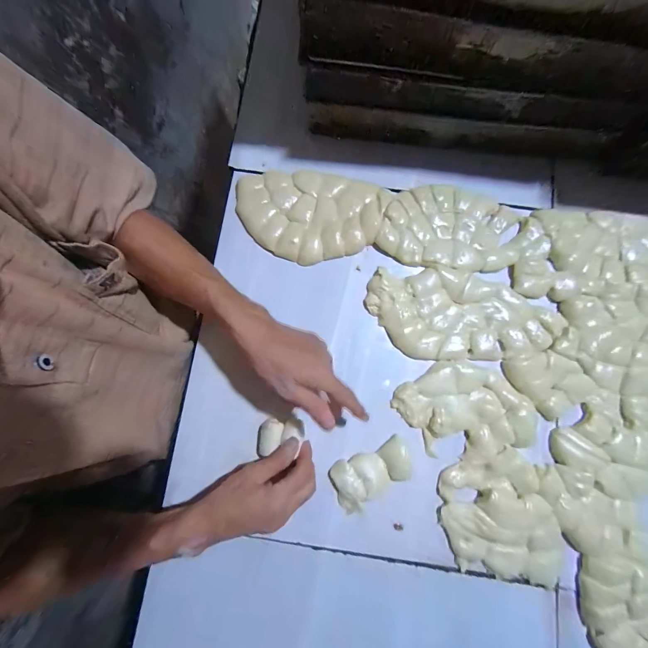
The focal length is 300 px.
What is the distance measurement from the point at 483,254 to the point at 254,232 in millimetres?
334

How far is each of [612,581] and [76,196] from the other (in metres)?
0.697

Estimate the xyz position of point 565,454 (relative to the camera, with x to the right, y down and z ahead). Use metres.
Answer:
(0.308, 0.167, 0.379)

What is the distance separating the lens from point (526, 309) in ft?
1.369

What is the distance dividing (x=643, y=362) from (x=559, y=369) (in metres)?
0.112

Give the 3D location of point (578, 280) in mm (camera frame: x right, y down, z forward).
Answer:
(360, -61, 420)

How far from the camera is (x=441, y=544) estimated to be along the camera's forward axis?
366 mm

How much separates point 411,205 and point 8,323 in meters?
0.445

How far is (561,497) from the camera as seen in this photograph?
1.198 feet

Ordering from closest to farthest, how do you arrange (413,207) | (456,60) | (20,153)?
(20,153), (456,60), (413,207)

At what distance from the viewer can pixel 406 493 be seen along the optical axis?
1.260 ft

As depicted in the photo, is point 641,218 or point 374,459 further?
point 641,218

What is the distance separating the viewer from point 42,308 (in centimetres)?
22.4

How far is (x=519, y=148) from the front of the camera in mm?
437

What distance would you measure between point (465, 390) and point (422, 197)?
10.98 inches

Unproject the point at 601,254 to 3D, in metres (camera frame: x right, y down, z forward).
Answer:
(0.398, -0.100, 0.424)

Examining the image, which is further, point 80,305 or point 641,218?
point 641,218

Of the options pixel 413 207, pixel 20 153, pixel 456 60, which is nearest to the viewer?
pixel 20 153

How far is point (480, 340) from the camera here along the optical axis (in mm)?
406

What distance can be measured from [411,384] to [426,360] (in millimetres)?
39

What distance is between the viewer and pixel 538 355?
0.401 meters

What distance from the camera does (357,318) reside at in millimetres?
428
